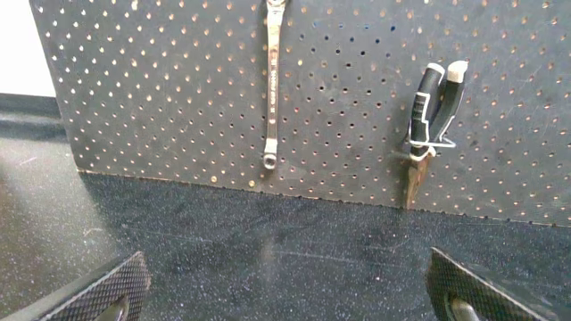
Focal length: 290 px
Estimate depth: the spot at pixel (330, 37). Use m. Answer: Around 0.297 metres
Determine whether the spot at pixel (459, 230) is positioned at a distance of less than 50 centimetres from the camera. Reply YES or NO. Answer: YES
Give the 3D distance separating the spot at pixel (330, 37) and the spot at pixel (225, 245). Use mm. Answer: Around 243 millimetres
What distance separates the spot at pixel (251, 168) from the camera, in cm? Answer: Around 37.6 centimetres
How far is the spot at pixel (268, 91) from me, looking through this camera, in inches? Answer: Around 12.7 inches
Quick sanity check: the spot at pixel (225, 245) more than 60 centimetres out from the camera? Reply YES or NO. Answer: NO
